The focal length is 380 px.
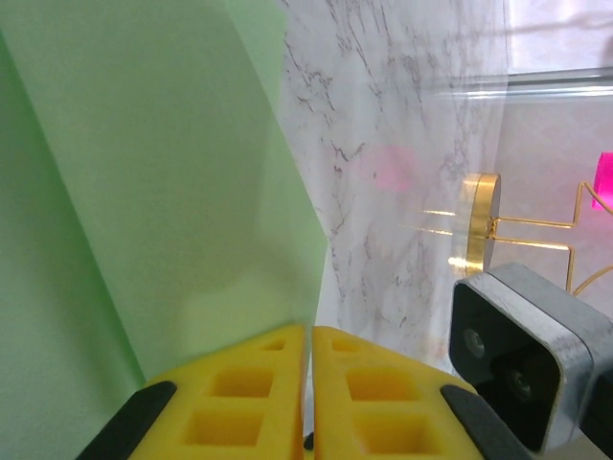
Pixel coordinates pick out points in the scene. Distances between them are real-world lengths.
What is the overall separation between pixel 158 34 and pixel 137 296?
50 millimetres

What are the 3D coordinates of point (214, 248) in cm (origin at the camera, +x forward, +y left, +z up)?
(8.5, 2.1, -0.5)

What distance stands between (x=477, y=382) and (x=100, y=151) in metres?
0.135

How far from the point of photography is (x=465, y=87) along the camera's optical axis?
13.42 inches

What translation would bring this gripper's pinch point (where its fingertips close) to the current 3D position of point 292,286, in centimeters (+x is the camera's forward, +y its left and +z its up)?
(1.3, 0.5, 1.3)

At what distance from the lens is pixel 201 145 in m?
0.080

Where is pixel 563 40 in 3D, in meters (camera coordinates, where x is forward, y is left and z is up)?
(0.549, -0.382, 0.277)

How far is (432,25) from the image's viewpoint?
22.9 centimetres

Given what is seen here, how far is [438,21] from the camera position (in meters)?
0.238

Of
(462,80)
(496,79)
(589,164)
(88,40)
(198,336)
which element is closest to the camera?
(88,40)

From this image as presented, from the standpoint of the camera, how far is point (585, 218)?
0.595 m

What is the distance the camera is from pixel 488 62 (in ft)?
1.421

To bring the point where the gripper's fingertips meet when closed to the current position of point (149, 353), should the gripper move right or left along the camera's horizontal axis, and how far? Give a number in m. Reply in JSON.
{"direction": "left", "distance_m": 0.033}

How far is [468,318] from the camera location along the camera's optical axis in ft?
0.410

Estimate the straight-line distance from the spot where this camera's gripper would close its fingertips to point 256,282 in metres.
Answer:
0.021

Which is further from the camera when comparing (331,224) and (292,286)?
(331,224)

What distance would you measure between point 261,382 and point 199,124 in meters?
0.053

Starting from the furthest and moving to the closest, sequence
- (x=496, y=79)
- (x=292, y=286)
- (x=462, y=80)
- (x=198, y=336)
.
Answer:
(x=496, y=79) → (x=462, y=80) → (x=292, y=286) → (x=198, y=336)

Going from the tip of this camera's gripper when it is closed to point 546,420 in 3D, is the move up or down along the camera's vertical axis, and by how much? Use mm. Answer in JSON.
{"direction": "down", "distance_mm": 23}

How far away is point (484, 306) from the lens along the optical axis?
0.116 m

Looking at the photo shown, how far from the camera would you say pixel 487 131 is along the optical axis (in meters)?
0.500

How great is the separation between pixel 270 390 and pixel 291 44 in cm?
9.6

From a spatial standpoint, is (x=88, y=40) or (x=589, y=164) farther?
(x=589, y=164)

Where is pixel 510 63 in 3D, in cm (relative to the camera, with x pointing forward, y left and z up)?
(63.1, -34.8, 28.0)

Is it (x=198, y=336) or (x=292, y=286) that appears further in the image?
(x=292, y=286)

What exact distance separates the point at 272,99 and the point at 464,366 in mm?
114

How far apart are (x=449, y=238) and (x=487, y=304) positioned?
0.902 feet
